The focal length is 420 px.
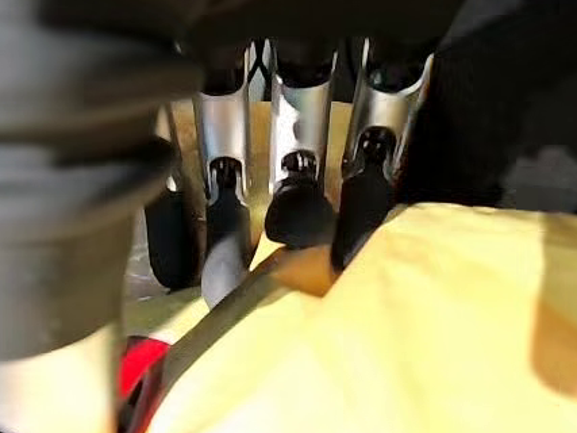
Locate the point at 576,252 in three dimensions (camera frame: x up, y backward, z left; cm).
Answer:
(-0.9, -10.9, -6.7)

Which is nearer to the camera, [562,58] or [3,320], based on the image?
[3,320]

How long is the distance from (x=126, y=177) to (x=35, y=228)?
0.012m

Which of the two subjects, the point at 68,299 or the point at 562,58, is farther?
the point at 562,58

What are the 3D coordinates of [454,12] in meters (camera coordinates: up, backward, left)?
(0.036, -0.086, -0.029)

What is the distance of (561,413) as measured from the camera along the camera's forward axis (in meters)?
0.082

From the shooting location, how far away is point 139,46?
0.048 m

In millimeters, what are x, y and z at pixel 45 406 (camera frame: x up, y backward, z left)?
(-27, -56, 35)

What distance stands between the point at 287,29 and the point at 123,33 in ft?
0.114

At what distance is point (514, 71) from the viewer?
17.9 centimetres

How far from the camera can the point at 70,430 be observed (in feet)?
0.192

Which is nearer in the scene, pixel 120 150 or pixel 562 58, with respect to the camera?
pixel 120 150

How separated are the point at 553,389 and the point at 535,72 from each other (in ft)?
0.422

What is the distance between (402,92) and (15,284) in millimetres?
101

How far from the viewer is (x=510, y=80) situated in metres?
0.181

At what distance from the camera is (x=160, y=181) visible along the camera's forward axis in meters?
0.057

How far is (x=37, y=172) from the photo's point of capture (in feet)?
0.146

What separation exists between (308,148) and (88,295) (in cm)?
9.0

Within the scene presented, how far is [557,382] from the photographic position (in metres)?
0.087

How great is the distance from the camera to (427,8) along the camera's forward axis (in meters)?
0.082
